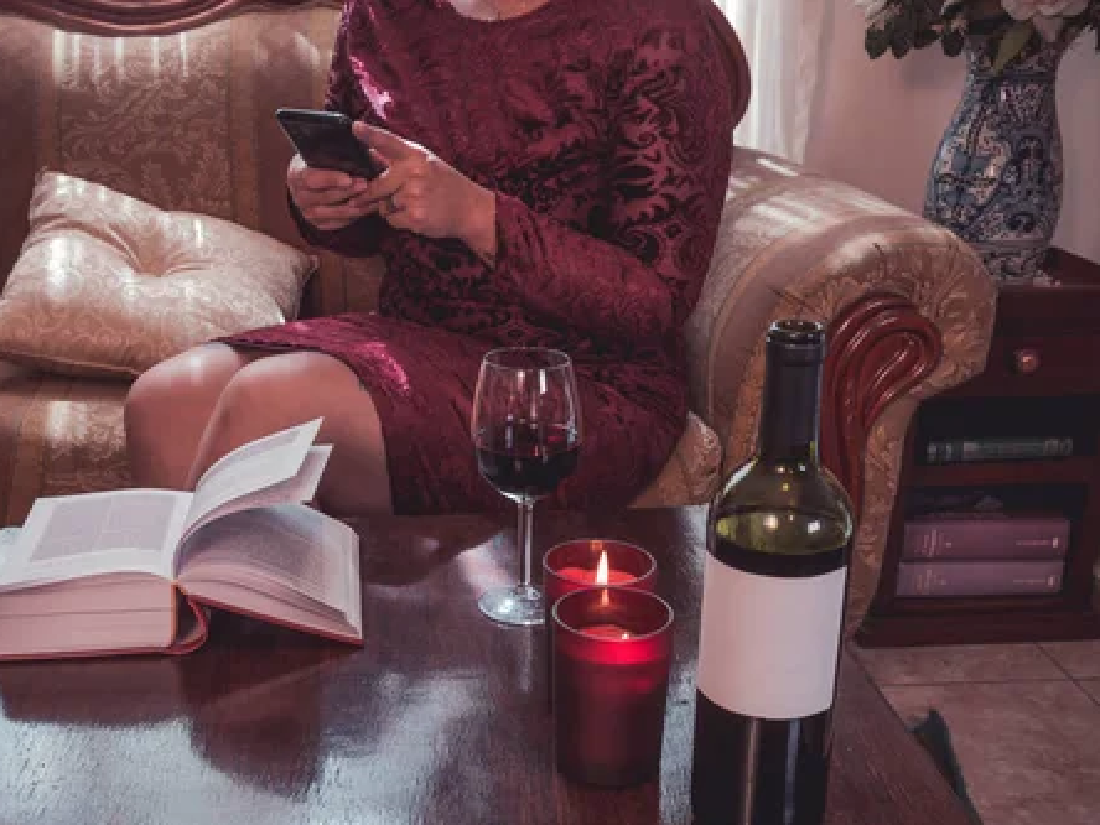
camera range to the wine bottle at (774, 618):
1.2 m
foreground pick, the gold patterned cushion at (132, 283) vs the wine glass:
the wine glass
farther from lens, the red glass candle holder at (610, 685) or the vase:
the vase
the spot at (149, 164) camera range:
2.6 m
viewer distance to the spot at (930, 107):
2.8 m
viewer distance to the spot at (87, 318):
2.3 m
